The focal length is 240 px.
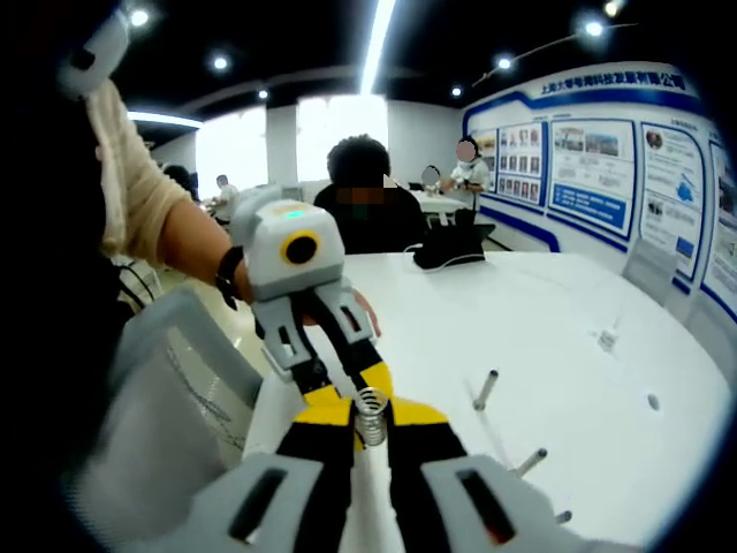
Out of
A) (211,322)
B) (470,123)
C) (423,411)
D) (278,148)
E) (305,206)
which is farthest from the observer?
(278,148)

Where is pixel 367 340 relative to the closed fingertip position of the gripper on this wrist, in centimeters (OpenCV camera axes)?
(-0.7, -2.2, 4.7)

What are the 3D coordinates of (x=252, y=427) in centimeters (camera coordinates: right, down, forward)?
(-13.5, 16.2, 21.5)

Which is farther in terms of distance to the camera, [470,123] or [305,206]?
[470,123]

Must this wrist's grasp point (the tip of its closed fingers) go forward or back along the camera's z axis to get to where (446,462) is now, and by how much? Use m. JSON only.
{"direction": "back", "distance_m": 0.072}

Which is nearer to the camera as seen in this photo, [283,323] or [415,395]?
[283,323]

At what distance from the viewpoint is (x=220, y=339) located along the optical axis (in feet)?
0.806

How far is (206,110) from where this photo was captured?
120.38 inches

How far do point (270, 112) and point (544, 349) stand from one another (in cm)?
528.4

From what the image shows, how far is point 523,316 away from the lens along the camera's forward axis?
1.330 feet

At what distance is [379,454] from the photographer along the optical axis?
19.8 cm

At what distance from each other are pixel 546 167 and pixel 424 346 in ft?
9.489

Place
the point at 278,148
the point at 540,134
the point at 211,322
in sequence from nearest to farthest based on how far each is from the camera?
1. the point at 211,322
2. the point at 540,134
3. the point at 278,148

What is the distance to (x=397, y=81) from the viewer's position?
3292 millimetres

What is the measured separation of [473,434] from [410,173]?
15.308ft

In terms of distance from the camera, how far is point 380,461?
0.191 m

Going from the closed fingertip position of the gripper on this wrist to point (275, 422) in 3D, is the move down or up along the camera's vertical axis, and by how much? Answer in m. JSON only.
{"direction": "down", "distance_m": 0.094}

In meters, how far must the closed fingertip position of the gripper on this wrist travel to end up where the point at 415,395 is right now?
0.165

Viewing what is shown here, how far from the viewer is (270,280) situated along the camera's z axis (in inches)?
6.30

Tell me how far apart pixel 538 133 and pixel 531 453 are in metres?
3.197

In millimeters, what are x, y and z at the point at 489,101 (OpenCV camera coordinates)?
(1868, -2903, 2669)

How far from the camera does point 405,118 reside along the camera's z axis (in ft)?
12.352

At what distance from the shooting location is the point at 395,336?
1.221 ft

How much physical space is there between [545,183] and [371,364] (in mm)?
3024

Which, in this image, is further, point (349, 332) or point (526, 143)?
point (526, 143)

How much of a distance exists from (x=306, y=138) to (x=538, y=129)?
3.870 meters

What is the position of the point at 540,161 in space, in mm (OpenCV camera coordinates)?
(1976, -1445, 2052)
